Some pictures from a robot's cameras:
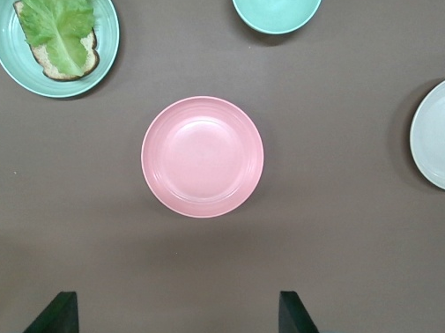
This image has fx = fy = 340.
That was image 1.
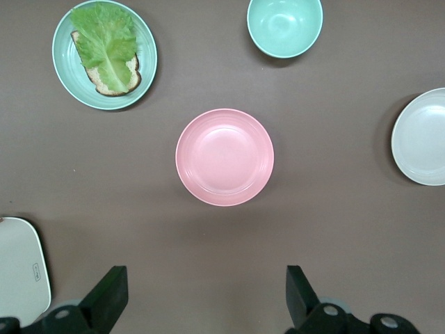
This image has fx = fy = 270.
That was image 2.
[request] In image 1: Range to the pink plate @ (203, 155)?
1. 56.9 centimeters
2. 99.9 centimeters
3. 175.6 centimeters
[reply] 1
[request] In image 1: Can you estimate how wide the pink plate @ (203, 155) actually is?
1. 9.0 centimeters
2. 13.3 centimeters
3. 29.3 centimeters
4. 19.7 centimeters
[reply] 4
